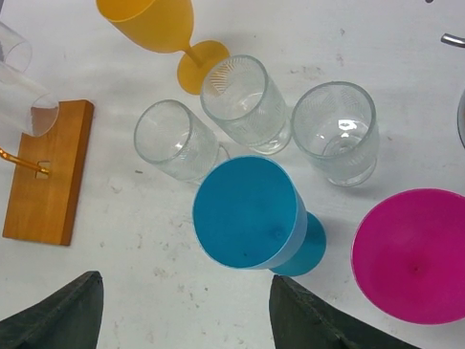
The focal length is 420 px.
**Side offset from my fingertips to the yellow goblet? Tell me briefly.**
Around 1.3 inches to the left.

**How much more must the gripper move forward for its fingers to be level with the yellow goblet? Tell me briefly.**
It's 12.8 inches.

